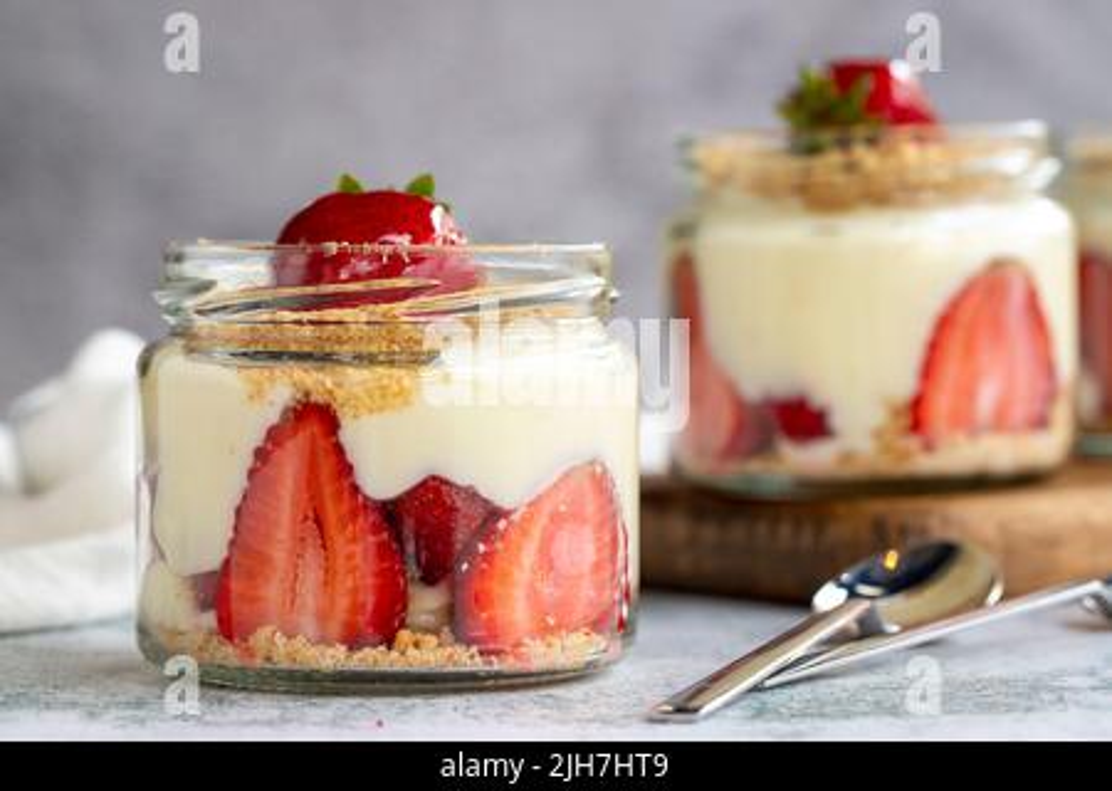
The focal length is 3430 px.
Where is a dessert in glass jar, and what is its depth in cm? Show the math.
Pixel: (386, 456)
Edge pixels: (144, 441), (633, 470)
Size in the image = √((633 - 144)² + (470 - 441)²) = 490 px
Physical size ≈ 7.9 cm
Distance = focal length · physical size / size in the image = 3430 · 7.9 / 490 = 55.3 cm
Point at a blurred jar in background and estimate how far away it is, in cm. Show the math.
Pixel: (876, 310)
Edge pixels: (693, 334), (1073, 285)
Size in the image = √((1073 - 693)² + (334 - 285)²) = 383 px
Physical size ≈ 7.8 cm
Distance = focal length · physical size / size in the image = 3430 · 7.8 / 383 = 69.9 cm
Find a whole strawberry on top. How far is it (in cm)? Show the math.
Pixel: (379, 231)
Edge pixels: (278, 241), (465, 241)
Size in the image = 465 - 278 = 187 px
Physical size ≈ 3.1 cm
Distance = focal length · physical size / size in the image = 3430 · 3.1 / 187 = 56.9 cm
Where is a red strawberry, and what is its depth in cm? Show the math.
Pixel: (310, 545)
Edge pixels: (290, 409), (324, 641)
Size in the image = √((324 - 290)² + (641 - 409)²) = 234 px
Physical size ≈ 3.7 cm
Distance = focal length · physical size / size in the image = 3430 · 3.7 / 234 = 54.2 cm
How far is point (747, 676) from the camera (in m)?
0.549
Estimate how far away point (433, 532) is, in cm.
54.4
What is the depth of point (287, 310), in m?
0.551
